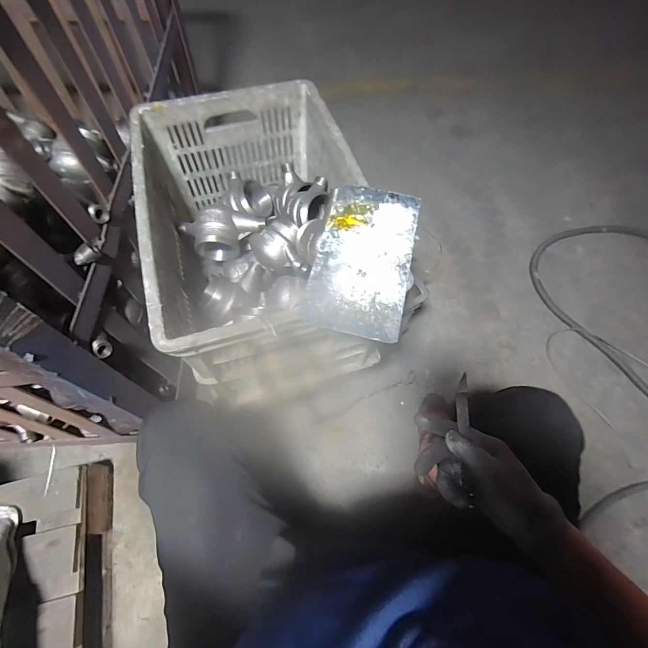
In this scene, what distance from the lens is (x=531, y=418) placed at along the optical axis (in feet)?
1.592

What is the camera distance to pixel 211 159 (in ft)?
2.249

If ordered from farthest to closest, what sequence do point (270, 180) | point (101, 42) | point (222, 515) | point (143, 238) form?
point (270, 180), point (101, 42), point (143, 238), point (222, 515)

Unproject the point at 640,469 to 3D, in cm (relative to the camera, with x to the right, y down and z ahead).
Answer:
(68.5, 31.5, 76.4)

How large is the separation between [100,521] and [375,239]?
762mm

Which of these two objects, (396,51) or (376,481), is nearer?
(376,481)

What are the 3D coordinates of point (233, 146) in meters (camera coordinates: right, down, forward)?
(-0.173, -0.338, 0.673)

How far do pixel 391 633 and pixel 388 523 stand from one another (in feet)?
1.910

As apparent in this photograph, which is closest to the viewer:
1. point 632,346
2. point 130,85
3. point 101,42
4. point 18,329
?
point 18,329

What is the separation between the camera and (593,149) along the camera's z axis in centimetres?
119.4

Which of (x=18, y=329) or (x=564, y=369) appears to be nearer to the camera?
(x=18, y=329)

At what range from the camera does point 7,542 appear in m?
0.587

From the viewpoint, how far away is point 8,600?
55.7 centimetres

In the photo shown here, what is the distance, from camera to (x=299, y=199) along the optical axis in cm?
59.2

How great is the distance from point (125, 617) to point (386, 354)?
76.9 centimetres

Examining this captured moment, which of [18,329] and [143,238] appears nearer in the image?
[18,329]

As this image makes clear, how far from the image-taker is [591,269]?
101.9 cm

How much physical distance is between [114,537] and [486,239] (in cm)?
122.2

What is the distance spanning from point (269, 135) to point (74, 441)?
706mm

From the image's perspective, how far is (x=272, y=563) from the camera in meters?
0.403

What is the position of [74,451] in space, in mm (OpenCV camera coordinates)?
(-564, 287, 799)

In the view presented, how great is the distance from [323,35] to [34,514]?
185.0 centimetres

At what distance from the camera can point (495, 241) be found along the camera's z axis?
1.081 metres
